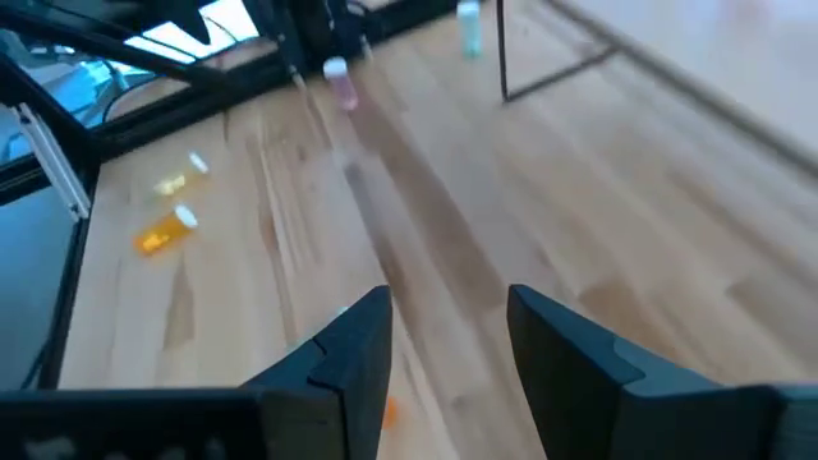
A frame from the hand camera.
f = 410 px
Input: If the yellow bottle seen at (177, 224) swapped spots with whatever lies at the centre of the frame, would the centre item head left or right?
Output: left
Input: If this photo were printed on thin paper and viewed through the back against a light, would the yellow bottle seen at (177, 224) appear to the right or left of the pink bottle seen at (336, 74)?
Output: right
